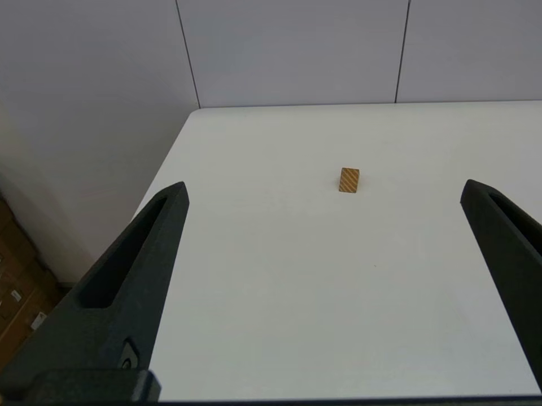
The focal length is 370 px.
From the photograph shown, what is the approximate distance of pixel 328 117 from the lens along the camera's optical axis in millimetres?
687

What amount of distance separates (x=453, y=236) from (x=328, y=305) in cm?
18.7

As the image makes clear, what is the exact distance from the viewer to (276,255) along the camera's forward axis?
43.2cm

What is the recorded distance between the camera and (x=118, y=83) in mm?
755

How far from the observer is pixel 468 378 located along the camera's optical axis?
0.990 ft

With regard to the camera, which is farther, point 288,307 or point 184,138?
point 184,138

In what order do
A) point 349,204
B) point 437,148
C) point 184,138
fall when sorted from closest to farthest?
point 349,204
point 437,148
point 184,138

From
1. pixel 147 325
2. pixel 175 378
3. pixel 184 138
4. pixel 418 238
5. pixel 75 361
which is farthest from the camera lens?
pixel 184 138

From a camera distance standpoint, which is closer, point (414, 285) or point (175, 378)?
point (175, 378)

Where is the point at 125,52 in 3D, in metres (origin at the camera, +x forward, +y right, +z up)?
(0.713, -0.273, 0.283)

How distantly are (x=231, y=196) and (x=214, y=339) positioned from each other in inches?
8.64

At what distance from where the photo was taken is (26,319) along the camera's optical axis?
1.16 m

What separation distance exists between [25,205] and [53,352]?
1151mm

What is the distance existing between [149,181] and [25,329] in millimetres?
665

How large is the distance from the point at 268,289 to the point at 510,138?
1.635 feet

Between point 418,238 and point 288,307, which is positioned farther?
point 418,238

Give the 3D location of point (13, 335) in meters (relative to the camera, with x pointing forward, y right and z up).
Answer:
(1.112, -0.740, -0.386)

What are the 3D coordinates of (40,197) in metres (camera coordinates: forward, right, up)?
(1.008, -0.602, 0.014)

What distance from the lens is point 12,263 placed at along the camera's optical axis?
1096mm

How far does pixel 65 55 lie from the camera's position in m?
0.73

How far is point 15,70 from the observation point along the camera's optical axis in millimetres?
761

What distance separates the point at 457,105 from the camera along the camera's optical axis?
0.69 m

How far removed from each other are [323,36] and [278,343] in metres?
0.55
